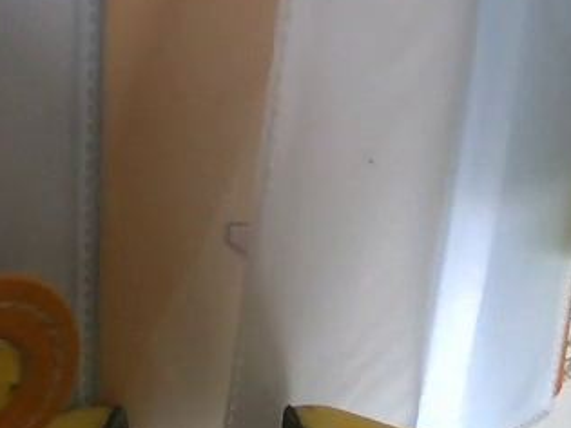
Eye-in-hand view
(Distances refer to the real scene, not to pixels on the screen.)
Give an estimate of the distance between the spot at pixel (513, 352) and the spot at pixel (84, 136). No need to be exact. 4 inches.
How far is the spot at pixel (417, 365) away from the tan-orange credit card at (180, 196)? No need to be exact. 2 inches.
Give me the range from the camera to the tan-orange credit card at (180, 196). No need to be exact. 3 inches.
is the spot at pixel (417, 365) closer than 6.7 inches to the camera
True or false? True.
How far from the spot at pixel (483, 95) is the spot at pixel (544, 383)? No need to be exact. 3 inches.
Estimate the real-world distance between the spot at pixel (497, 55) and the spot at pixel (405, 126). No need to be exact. 1 inch.
